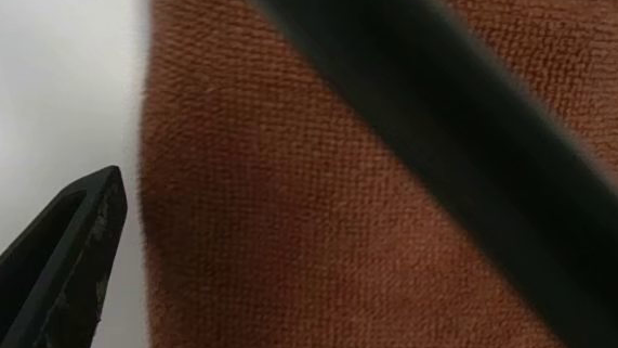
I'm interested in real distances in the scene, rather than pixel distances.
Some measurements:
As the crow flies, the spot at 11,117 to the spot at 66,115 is 1.3 cm.
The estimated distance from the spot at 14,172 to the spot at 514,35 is 11.4 cm.
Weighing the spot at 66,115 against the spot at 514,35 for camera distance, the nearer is the spot at 514,35.
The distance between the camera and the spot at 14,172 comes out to 16.2 cm.
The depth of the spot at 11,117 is 15.8 cm.
